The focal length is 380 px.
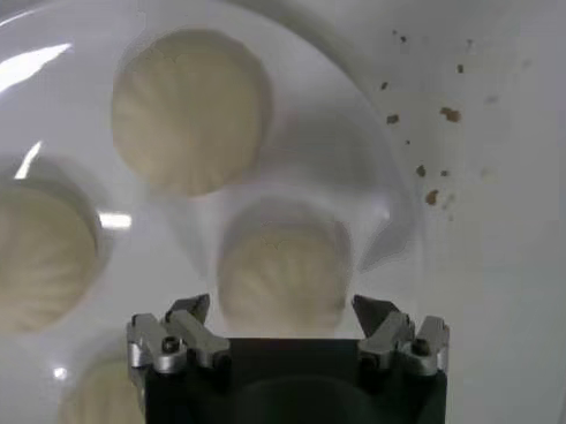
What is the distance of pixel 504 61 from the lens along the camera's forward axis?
9.97 inches

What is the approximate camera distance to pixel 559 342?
0.997 feet

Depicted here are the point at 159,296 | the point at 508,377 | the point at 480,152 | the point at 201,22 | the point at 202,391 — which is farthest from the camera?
the point at 508,377

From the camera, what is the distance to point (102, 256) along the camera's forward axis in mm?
227

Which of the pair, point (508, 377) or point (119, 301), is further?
point (508, 377)

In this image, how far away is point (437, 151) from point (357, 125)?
0.070m

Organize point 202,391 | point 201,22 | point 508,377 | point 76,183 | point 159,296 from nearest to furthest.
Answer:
point 202,391, point 201,22, point 76,183, point 159,296, point 508,377

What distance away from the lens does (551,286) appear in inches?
11.51

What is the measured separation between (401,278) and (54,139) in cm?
22.6

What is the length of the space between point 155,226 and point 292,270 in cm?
8.9

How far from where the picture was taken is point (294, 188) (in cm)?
23.8

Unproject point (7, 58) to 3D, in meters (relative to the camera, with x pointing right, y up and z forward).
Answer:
(-0.140, 0.078, 0.184)

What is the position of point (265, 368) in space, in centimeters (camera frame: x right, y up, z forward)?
(-0.7, -6.1, 14.7)

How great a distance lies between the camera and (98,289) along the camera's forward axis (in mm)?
231

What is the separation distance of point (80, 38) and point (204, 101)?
2.79 inches

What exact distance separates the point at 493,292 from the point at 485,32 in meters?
0.180

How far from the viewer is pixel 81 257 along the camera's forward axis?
20.1cm

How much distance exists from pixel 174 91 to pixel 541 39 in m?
0.239

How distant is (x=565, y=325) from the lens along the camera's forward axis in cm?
30.1

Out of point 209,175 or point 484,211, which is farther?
point 484,211

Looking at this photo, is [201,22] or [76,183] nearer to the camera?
[201,22]

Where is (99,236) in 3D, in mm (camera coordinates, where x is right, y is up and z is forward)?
(-112, -15, 225)

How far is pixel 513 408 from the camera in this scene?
309 millimetres
